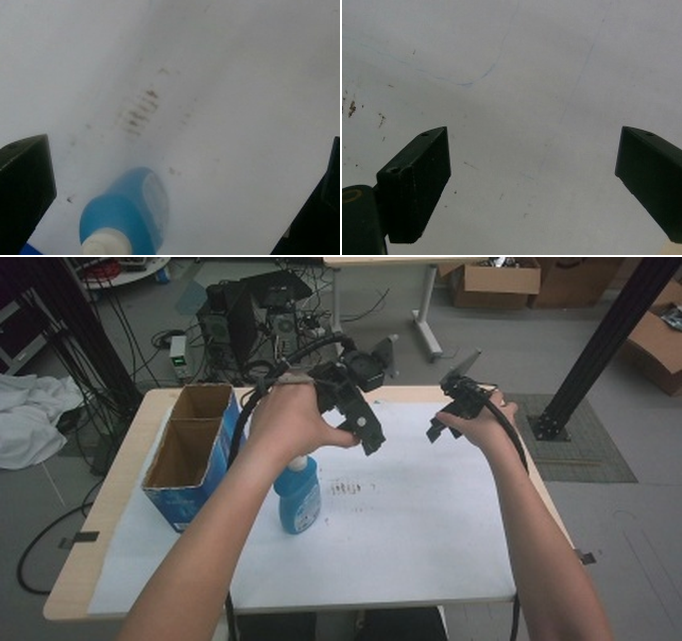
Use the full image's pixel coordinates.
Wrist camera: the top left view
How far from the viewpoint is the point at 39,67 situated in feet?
1.210

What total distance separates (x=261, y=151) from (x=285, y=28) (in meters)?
0.158

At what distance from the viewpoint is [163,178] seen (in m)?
0.357

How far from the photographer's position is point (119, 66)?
0.363m

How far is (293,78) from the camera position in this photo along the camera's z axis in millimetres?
349

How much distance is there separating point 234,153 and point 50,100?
9.97 inches

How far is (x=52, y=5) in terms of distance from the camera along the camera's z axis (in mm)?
369

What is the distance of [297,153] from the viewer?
348 millimetres

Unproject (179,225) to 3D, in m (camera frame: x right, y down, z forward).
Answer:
(0.011, 0.128, 0.355)

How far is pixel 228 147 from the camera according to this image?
35.3 centimetres

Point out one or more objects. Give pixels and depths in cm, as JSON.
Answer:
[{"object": "blue bottle", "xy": [125, 232], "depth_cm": 18.4}]

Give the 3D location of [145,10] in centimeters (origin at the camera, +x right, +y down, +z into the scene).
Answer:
(-3.2, -15.3, 36.2)

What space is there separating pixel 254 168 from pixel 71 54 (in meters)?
0.283

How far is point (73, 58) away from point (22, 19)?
9.3cm

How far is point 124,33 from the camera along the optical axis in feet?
1.190
